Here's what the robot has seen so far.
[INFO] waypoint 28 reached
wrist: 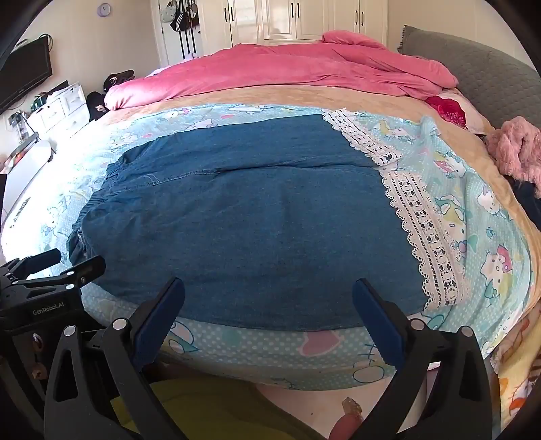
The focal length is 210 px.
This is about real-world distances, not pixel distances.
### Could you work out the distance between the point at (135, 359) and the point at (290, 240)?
16.0 cm.

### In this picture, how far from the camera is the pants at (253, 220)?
21.4 cm.

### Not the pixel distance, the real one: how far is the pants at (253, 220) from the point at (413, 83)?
107.7 cm.

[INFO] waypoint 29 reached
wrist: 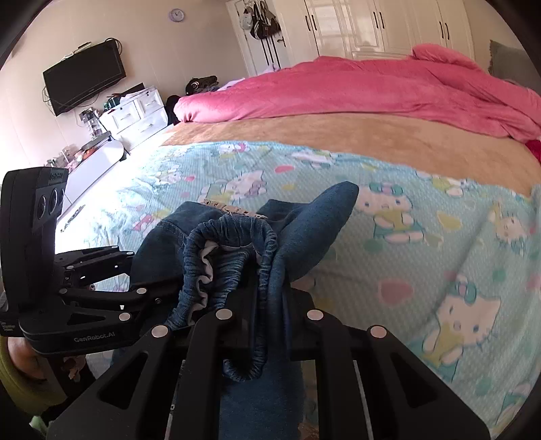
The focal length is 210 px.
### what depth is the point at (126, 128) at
125.6 cm.

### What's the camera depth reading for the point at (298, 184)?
31.1 cm.

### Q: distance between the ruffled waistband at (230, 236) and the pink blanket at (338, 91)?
62.0 cm.

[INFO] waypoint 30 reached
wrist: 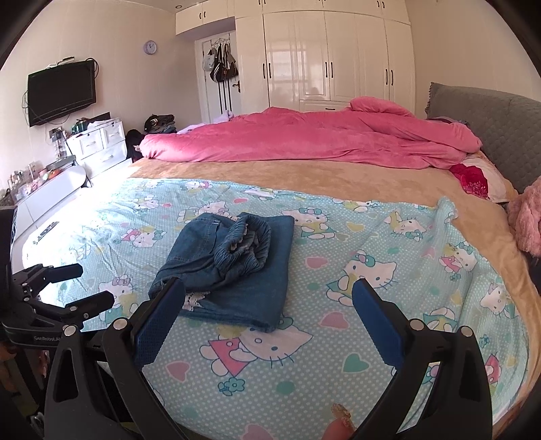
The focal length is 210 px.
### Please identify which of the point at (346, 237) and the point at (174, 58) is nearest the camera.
The point at (346, 237).

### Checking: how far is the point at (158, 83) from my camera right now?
202.8 cm.

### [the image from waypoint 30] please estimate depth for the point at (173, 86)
233.9 cm.

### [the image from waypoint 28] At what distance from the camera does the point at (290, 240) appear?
19.2 cm.

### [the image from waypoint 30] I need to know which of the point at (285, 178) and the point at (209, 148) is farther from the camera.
The point at (209, 148).

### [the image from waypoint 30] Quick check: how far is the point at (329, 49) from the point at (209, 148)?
232.8 cm.

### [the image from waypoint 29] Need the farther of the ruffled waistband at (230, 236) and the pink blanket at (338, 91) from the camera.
The pink blanket.

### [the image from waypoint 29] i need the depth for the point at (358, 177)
29.0 cm.

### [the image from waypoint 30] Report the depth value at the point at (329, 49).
182.6 cm.

